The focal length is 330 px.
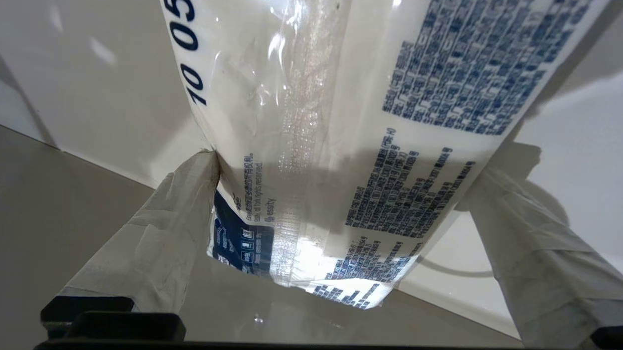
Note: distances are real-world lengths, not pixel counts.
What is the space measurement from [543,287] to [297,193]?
0.081 metres

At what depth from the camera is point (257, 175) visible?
0.123 metres

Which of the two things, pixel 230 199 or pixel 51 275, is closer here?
pixel 230 199

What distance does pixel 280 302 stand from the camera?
0.199 m

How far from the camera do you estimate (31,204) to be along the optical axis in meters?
0.216

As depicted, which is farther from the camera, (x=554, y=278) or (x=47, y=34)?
(x=47, y=34)

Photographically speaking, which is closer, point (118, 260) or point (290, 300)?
point (118, 260)

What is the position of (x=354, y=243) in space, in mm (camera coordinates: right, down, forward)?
(18, 28, 135)

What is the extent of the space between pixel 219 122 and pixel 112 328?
72 millimetres

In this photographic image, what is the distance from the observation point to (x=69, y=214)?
0.707ft

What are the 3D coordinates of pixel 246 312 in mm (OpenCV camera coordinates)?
(-39, 83, 193)

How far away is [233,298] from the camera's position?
0.197 m

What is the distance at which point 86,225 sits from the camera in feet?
0.698

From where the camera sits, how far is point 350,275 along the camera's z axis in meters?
0.154

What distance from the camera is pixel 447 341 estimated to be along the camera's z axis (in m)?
0.192

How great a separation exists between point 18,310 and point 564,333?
0.246 meters

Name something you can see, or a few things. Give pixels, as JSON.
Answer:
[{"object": "packet", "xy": [340, 122]}]

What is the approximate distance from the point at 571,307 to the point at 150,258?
0.352 feet
